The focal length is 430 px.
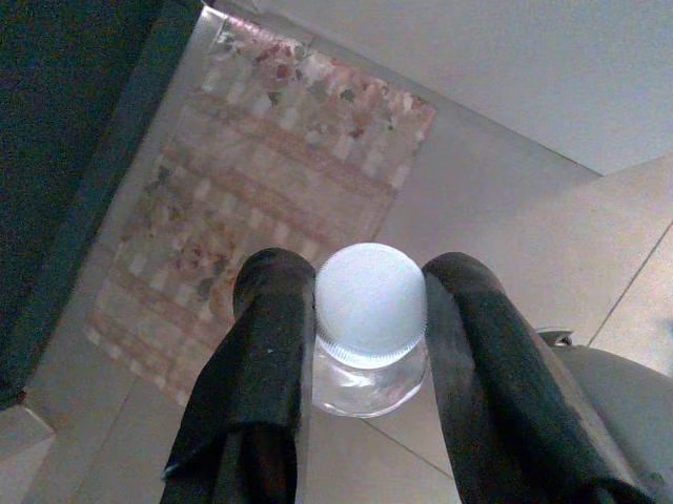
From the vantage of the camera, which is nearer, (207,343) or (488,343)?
(488,343)

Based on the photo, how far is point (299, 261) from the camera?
0.098 metres

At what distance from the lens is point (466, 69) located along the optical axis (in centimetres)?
52.5

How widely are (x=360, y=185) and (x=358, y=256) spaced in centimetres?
58.8

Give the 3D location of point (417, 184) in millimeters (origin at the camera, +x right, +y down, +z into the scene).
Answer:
(118, -106, 657)

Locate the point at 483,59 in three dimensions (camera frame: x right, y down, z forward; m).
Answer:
(0.160, -0.219, 0.478)

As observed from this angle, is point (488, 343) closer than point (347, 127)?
Yes

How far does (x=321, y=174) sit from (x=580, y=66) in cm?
39.0

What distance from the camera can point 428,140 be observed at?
25.65 inches

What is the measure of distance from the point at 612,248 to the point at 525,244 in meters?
0.117

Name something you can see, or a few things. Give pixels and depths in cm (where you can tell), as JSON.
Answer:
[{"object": "patterned rug", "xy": [252, 201], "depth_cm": 71.3}, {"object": "clear bottle", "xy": [371, 326]}]

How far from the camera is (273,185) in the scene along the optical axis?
0.705m

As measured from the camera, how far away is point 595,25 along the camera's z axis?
347mm

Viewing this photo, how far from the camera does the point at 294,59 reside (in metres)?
0.689

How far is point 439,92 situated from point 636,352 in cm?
46.9

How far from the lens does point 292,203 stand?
2.296 ft

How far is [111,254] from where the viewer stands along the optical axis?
0.776 metres
